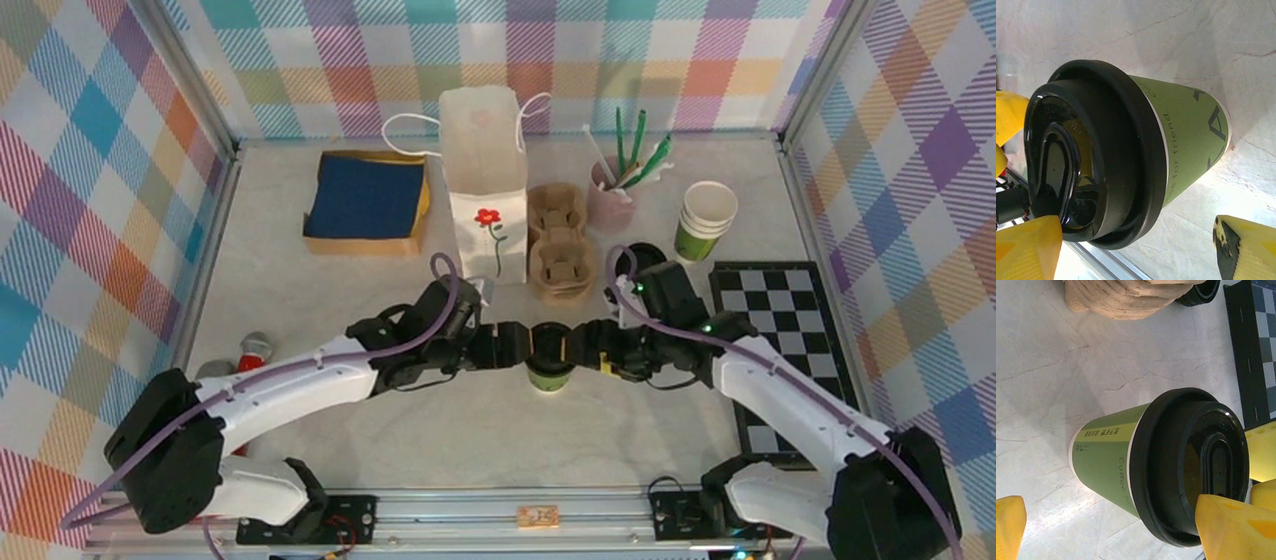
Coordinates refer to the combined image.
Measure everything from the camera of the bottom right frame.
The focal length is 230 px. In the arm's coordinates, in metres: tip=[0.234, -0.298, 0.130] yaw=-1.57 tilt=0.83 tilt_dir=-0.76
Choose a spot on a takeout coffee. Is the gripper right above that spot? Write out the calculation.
Takeout coffee: at (1158, 466)
Spot straight below the gripper: (1025, 477)
Gap right in the picture: about 0.024 m
Gap up in the picture: about 0.015 m
Picture right, in the arm's axes = (cos(yaw), sin(yaw)) = (cos(-1.57), sin(-1.57)) = (0.001, -1.000)
Picture up, in the arm's axes = (-sin(yaw), cos(yaw)) = (1.000, 0.001)
Move = gap right * picture right + gap up * picture up = 0.024 * (0.001, -1.000) + 0.015 * (1.000, 0.001) = (0.015, -0.024) m
New position = tip + move = (0.234, -0.298) + (0.015, -0.024) = (0.249, -0.322) m
Length of the move = sqrt(0.015^2 + (-0.024)^2) = 0.028 m
Lined up (within 0.02 m)? 0.028 >= 0.02, so no
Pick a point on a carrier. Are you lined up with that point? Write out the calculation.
Carrier: at (1129, 297)
Spot straight below the gripper: (1025, 477)
Gap right in the picture: about 0.041 m
Gap up in the picture: about 0.125 m
Picture right, in the arm's axes = (cos(yaw), sin(yaw)) = (cos(-1.57), sin(-1.57)) = (0.001, -1.000)
Picture up, in the arm's axes = (-sin(yaw), cos(yaw)) = (1.000, 0.001)
Move = gap right * picture right + gap up * picture up = 0.041 * (0.001, -1.000) + 0.125 * (1.000, 0.001) = (0.125, -0.041) m
New position = tip + move = (0.234, -0.298) + (0.125, -0.041) = (0.359, -0.339) m
Length of the move = sqrt(0.125^2 + (-0.041)^2) = 0.132 m
Lined up (within 0.02 m)? 0.132 >= 0.02, so no
